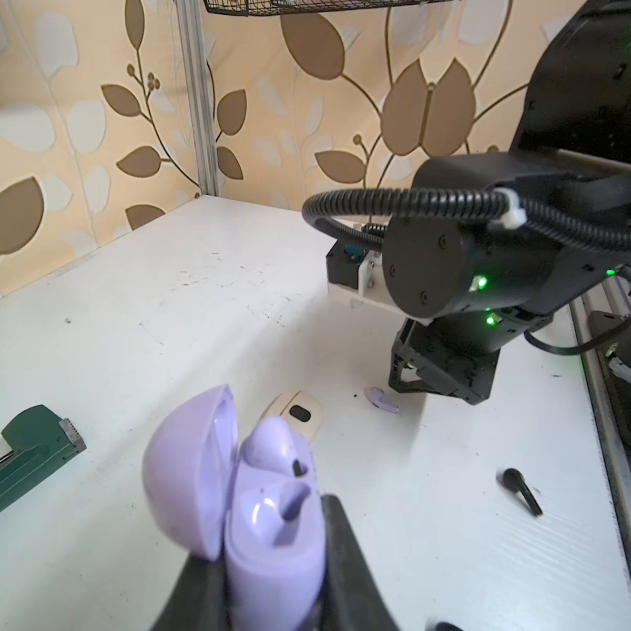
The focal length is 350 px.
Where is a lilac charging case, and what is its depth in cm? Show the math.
Position in the image: (236, 509)
Edge pixels: (191, 552), (313, 462)
Size in the image = √((313 - 191)² + (552 - 462)²) = 152 px
Actual size ≈ 3.4 cm
Distance = focal length × actual size / size in the image = 350 × 3.4 / 152 = 7.8 cm
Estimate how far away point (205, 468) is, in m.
0.073
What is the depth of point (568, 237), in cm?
12.9
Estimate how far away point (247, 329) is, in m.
0.425
